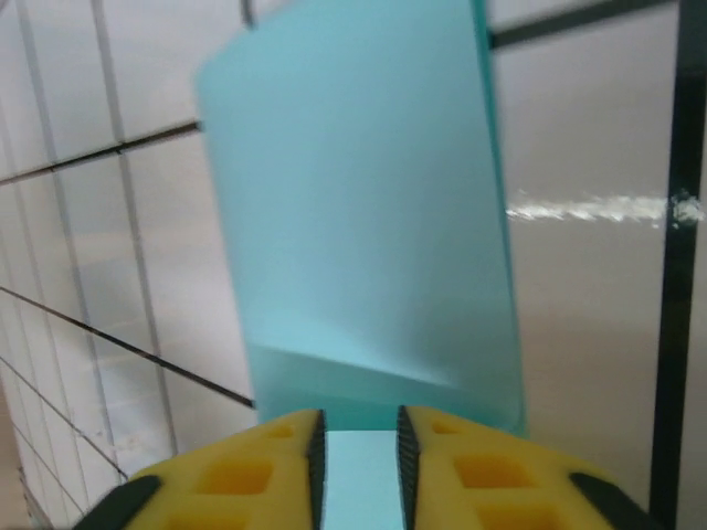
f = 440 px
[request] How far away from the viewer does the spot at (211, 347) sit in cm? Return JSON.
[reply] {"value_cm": 17.2}
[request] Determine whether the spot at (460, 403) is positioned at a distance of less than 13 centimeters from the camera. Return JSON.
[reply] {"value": true}
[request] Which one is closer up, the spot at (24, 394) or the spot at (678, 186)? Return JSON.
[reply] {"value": "spot at (678, 186)"}
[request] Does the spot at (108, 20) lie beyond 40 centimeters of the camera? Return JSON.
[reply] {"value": false}
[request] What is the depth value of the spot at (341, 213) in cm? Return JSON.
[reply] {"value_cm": 11.2}
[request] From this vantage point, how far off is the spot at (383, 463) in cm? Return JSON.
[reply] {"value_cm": 12.0}
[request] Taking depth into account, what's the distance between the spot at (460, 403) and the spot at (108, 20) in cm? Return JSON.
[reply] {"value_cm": 19.5}
